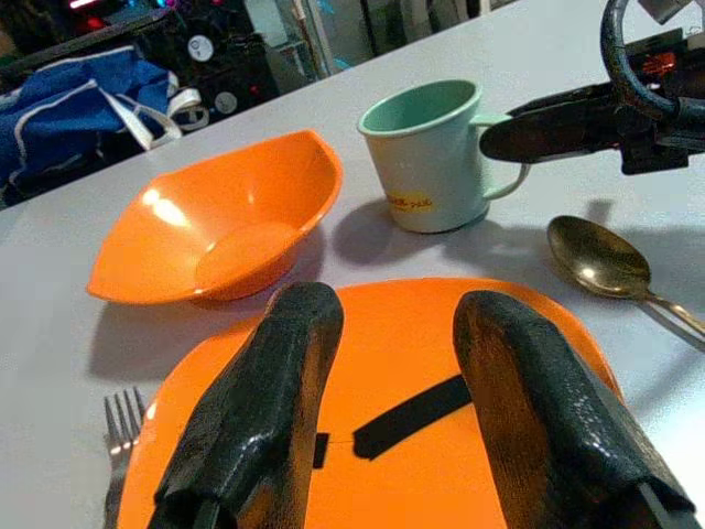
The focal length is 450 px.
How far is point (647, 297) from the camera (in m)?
0.22
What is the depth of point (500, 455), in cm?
8.1
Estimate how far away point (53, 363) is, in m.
0.32
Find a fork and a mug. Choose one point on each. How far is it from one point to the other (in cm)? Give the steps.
Fork: at (123, 434), depth ≈ 25.1 cm
Mug: at (422, 131), depth ≈ 25.8 cm
Offset in the image plane ≈ 24.1 cm
Depth offset = 25.8 - 25.1 = 0.7 cm
Total distance = √(offset in the image plane² + depth offset²) = √(24.1² + 0.7²) = 24.1 cm
